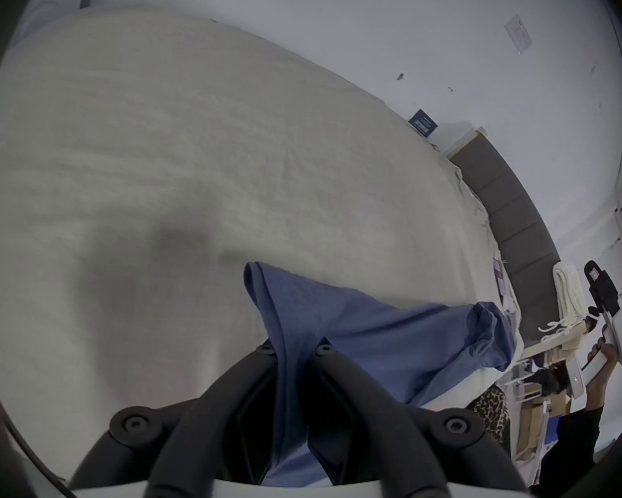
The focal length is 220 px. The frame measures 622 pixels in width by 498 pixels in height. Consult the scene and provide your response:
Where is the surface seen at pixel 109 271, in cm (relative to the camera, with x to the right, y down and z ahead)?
(-14.8, 1.9, 11.8)

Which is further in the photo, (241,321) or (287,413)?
(241,321)

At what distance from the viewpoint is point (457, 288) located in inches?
16.49

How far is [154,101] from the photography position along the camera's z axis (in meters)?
0.189

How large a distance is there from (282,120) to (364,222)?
0.670 ft

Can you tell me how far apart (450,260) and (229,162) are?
48.9 cm

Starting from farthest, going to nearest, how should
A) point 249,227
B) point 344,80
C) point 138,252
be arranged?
1. point 344,80
2. point 249,227
3. point 138,252

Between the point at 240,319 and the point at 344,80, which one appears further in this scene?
the point at 344,80

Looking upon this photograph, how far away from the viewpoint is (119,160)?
0.478 feet

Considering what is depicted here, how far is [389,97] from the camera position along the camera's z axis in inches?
36.15

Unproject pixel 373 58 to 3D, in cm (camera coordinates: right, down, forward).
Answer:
(30.6, -86.8, 73.5)

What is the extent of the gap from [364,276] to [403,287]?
0.081 m

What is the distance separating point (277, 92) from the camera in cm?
34.9

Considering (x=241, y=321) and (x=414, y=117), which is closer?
(x=241, y=321)

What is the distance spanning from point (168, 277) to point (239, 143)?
0.590 ft

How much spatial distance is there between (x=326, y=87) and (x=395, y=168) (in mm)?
321

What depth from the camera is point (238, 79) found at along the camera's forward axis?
30.4 centimetres

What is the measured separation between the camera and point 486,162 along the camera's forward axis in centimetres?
90.9

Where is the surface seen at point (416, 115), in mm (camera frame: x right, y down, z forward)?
(601, -735, 993)

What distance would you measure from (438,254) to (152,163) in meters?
0.500

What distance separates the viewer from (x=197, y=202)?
0.182m

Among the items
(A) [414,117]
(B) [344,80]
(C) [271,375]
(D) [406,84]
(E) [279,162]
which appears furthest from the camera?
(A) [414,117]

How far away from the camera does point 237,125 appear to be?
0.250 meters
